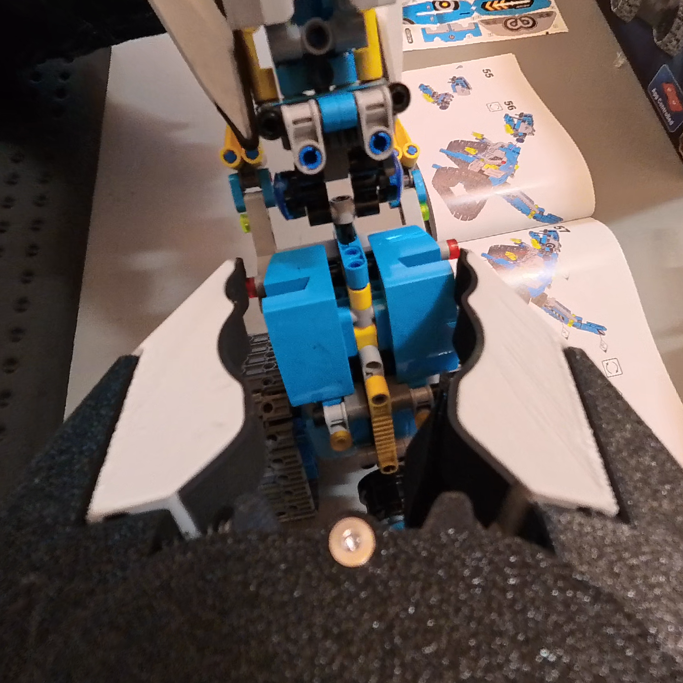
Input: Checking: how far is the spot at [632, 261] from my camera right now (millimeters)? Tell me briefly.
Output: The camera is separated from the spot at [632, 261] by 279 millimeters.
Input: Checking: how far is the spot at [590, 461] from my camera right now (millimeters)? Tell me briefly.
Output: The camera is separated from the spot at [590, 461] by 67 millimeters.
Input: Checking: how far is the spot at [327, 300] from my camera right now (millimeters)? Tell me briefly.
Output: The camera is separated from the spot at [327, 300] by 118 millimeters.
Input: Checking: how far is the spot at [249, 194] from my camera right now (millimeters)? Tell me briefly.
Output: The camera is separated from the spot at [249, 194] by 132 millimeters.
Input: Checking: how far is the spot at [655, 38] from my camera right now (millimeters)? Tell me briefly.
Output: The camera is separated from the spot at [655, 38] by 285 millimeters.
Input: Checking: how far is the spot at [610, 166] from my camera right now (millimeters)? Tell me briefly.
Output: The camera is separated from the spot at [610, 166] by 299 millimeters.
